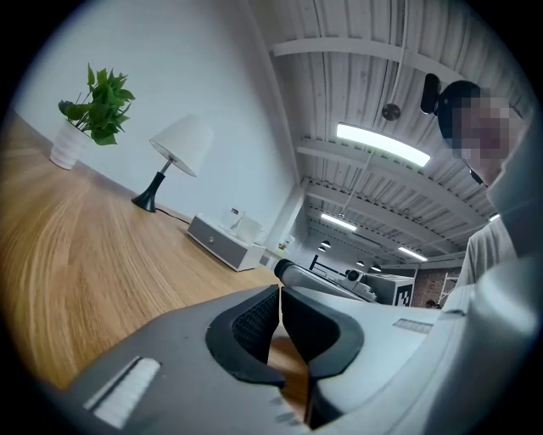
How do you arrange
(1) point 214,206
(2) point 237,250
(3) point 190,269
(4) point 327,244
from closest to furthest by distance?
(3) point 190,269 < (2) point 237,250 < (1) point 214,206 < (4) point 327,244

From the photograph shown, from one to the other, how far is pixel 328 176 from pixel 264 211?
70.19 inches

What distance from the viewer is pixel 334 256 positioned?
419.4cm

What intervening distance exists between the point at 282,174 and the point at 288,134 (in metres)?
0.80

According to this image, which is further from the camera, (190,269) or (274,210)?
(274,210)

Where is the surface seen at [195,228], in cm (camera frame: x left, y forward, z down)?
(26.0, 38.8, 3.2)

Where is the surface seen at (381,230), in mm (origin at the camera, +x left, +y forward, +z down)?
(-3504, 3452, 393)

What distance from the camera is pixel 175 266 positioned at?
7.20 inches

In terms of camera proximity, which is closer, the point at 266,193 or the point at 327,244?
the point at 266,193

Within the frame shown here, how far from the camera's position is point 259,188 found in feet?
6.66

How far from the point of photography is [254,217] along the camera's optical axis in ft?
7.37

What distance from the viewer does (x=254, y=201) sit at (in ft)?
6.73

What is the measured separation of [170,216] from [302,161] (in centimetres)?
293.1

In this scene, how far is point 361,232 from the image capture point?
3935mm

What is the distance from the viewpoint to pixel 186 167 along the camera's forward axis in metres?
0.38

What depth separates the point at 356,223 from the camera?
389.8cm

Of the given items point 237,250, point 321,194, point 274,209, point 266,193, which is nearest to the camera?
point 237,250

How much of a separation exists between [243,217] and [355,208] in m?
3.38

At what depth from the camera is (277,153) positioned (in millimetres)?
2094

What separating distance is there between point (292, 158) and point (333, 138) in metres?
0.88

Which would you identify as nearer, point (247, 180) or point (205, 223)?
point (205, 223)

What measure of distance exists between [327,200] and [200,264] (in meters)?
3.47

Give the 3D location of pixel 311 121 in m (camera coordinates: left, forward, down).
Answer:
(-0.657, 1.861, -1.672)
